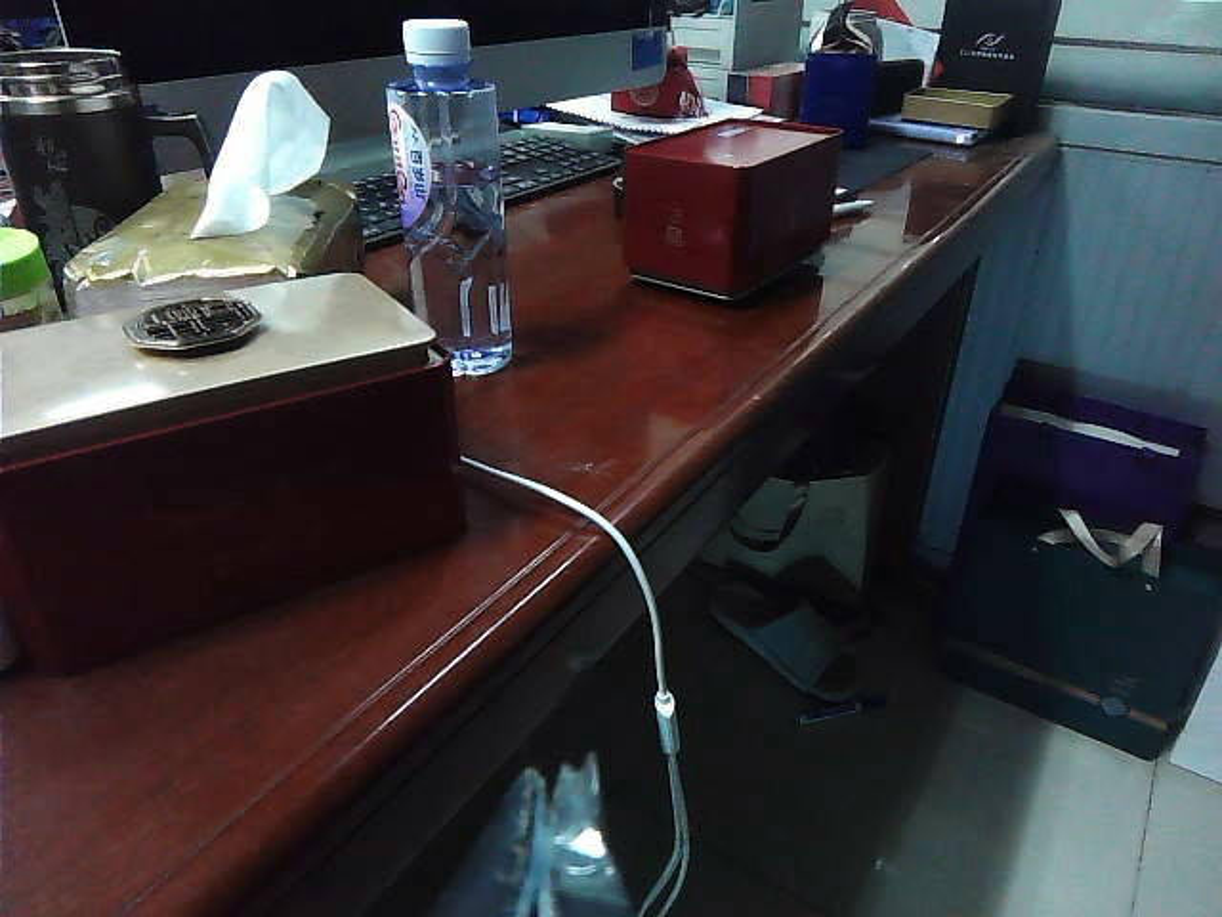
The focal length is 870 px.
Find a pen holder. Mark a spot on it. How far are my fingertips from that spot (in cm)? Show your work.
Where the fingertips would meet: at (540, 793), depth ≈ 9.6 cm
Pen holder: at (837, 90), depth ≈ 104.0 cm
Forward = object depth - fingertip depth = 104.0 - 9.6 = 94.4 cm
Right of the fingertips ≈ 26.5 cm
Down from the fingertips ≈ -47.2 cm
Distance = √(forward² + right² + down²) = √(94.4² + 26.5² + (-47.2)²) = 108.8 cm
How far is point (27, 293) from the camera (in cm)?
44.1
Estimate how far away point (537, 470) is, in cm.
41.6
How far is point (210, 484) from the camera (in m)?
0.29
